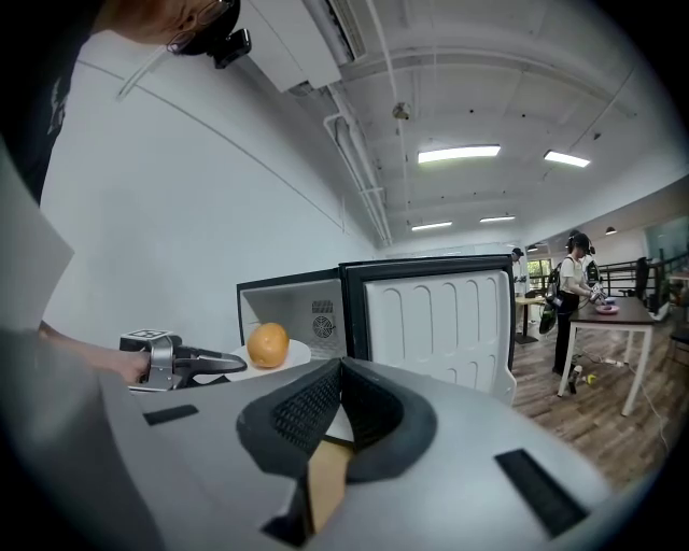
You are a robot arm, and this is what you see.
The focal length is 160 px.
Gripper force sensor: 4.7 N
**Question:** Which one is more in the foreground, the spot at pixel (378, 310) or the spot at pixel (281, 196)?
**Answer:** spot at pixel (378, 310)

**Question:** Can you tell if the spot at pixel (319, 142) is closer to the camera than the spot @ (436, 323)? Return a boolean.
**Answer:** false

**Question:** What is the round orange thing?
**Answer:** An orange-coloured fruit

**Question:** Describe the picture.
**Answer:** A wide-angle view from a gripper shows a person holding another gripper by a plate with a round fruit, in front of an open white-lined appliance, with other people and a table in the background.

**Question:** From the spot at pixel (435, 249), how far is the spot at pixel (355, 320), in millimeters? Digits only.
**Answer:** 4743

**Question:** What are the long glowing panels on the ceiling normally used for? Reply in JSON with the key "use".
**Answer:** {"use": "lighting the room"}

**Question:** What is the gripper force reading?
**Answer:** The gripper force sensor reads 4.7 N.

